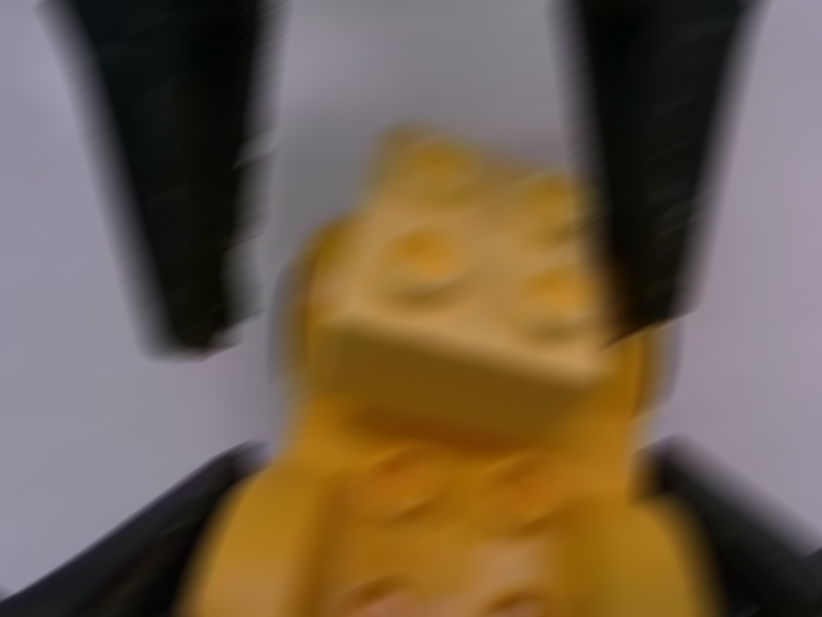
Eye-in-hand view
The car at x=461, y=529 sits 0.019 m from the gripper's fingertips.
